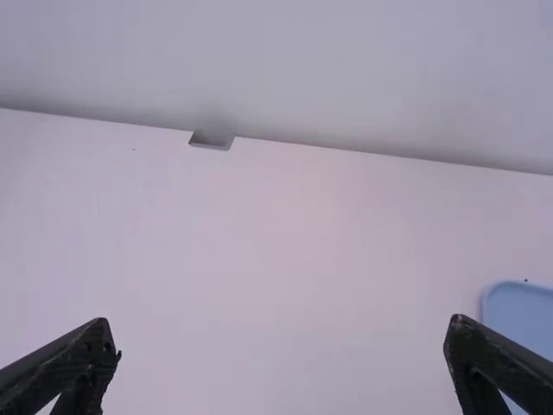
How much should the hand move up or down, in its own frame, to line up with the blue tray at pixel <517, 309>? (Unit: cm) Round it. down 17
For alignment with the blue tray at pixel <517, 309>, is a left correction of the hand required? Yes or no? No.
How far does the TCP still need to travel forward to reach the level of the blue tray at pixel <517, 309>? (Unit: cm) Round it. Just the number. 19
